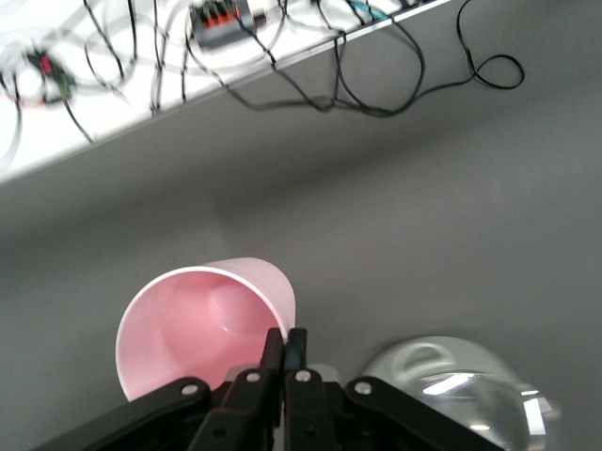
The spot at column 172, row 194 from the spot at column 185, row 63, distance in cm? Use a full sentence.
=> The spot at column 185, row 63 lies at a distance from the spot at column 172, row 194 of about 21.0 centimetres.
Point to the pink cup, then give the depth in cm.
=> column 201, row 325, 20.5 centimetres
